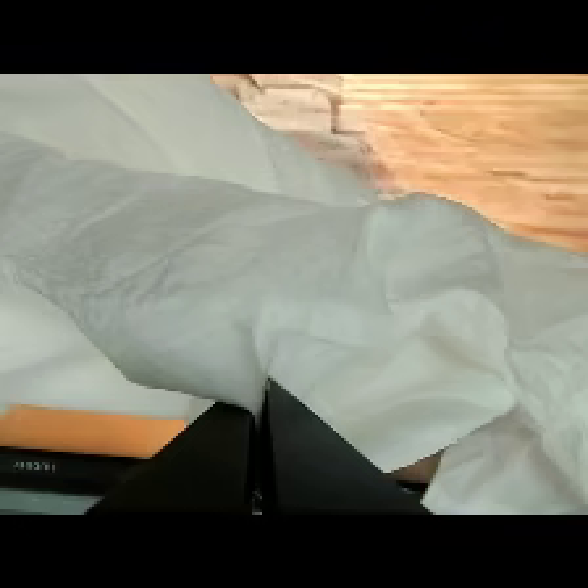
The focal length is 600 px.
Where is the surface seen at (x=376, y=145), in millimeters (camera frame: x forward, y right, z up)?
(344, 69, 102)

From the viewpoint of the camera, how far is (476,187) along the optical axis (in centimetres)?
34.3

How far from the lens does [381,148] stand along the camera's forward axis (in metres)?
0.344

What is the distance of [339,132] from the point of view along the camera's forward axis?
1.132 ft

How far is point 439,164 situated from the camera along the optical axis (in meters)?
0.343

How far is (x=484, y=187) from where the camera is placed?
13.51 inches

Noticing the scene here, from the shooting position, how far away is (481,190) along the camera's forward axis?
0.344 metres

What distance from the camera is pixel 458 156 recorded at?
34.2cm

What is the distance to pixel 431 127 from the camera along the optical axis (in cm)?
34.1

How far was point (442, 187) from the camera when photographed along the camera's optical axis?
34.5 centimetres
